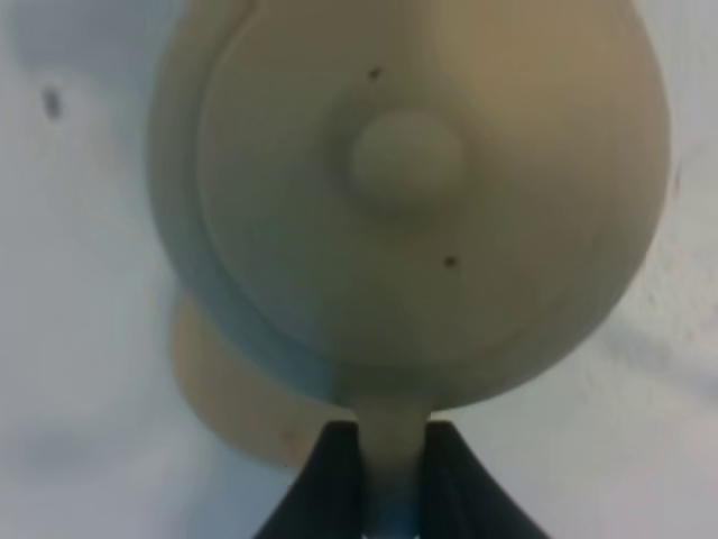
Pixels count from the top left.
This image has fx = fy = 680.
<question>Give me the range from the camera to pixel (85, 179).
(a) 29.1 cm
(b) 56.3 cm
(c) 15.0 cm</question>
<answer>a</answer>
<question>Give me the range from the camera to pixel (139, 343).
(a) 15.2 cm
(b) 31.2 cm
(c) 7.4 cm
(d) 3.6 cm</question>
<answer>b</answer>
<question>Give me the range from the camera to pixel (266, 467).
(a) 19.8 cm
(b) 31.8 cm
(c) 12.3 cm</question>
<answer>b</answer>
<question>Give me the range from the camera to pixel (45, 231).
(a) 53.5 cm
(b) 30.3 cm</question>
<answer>b</answer>
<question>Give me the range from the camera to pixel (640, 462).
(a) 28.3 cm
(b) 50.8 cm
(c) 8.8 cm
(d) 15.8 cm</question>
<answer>a</answer>
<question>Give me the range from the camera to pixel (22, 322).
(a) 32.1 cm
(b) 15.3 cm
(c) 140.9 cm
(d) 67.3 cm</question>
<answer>a</answer>
